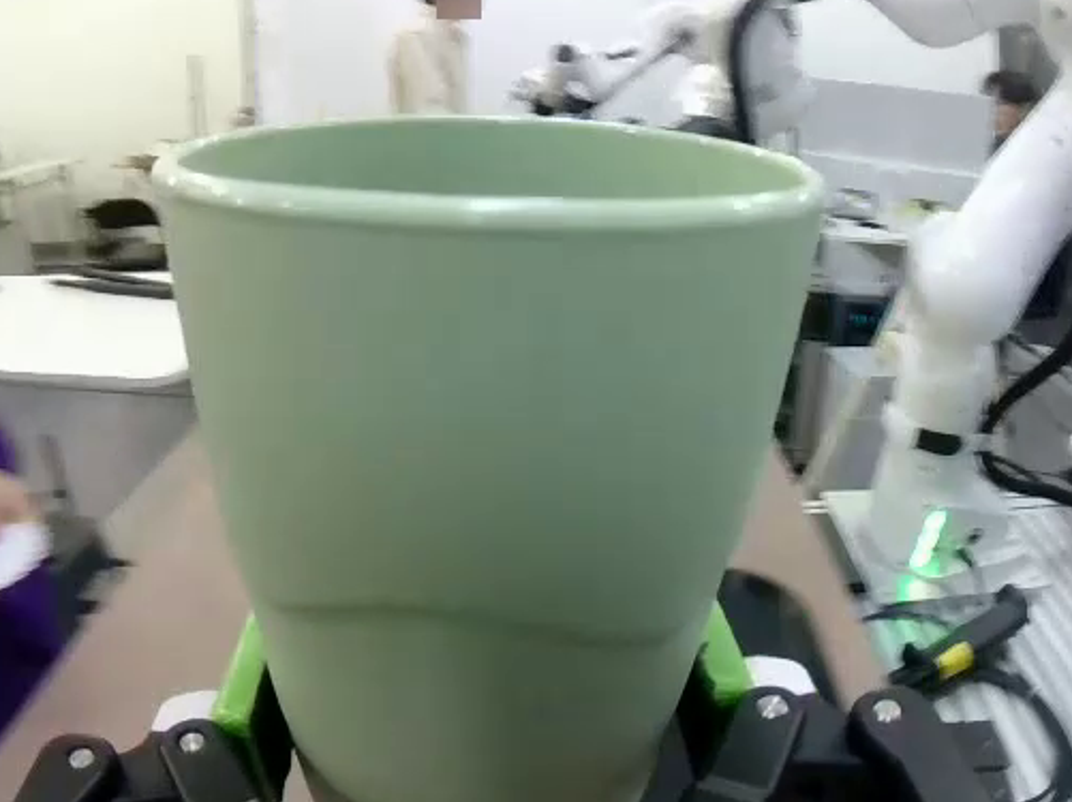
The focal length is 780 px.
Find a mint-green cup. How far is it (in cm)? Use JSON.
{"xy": [491, 345], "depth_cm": 6.0}
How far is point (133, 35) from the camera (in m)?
4.386
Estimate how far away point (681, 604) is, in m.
0.082
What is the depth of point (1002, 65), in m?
3.205
